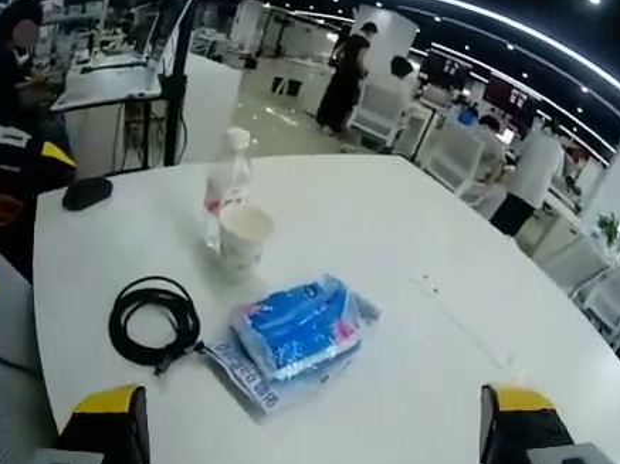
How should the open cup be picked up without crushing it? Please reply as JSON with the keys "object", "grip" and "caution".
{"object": "cup", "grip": "hold the sides gently and keep it upright", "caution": "squeeze lightly, and assume it may hold liquid"}

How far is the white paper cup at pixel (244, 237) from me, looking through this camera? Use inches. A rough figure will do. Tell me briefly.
14 inches from the camera.

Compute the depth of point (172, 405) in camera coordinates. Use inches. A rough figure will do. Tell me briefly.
9 inches or so.

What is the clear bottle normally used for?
Holding something to drink

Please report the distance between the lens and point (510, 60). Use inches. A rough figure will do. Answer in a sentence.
Point (510, 60) sits about 153 inches away.

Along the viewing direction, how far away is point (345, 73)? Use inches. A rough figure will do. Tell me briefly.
131 inches from the camera.

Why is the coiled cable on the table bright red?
The coiled cable is actually black, not red.

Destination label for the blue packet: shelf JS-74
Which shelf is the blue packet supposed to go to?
Shelf JS-74

